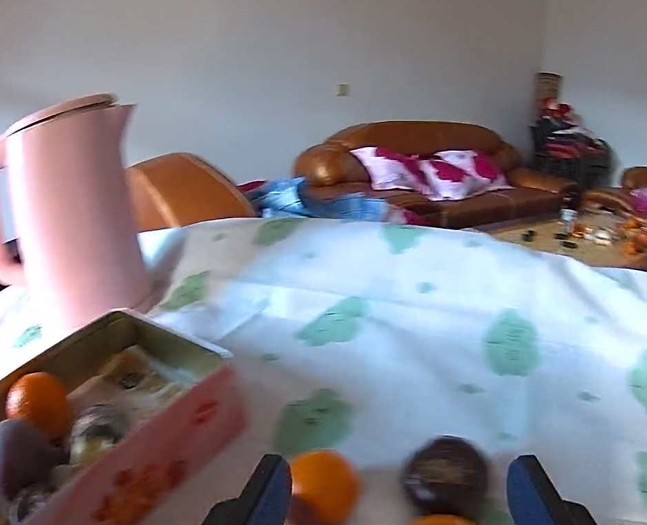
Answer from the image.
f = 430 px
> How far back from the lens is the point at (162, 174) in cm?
Approximately 141.1 cm
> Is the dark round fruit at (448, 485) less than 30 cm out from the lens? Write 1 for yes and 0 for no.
1
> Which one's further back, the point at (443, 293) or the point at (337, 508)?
The point at (443, 293)
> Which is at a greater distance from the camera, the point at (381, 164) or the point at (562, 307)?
The point at (381, 164)
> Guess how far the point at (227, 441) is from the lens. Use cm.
Approximately 23.2 cm
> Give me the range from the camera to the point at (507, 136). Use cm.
Approximately 381.3 cm
